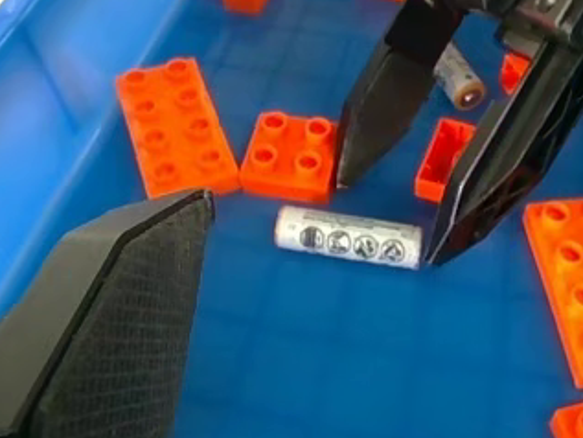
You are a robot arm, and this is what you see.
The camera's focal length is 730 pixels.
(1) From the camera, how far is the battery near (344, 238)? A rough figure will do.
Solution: 0.22 meters
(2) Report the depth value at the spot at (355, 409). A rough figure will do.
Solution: 0.20 meters
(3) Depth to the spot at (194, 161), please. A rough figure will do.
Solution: 0.24 meters
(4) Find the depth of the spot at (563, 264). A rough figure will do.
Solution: 0.21 meters
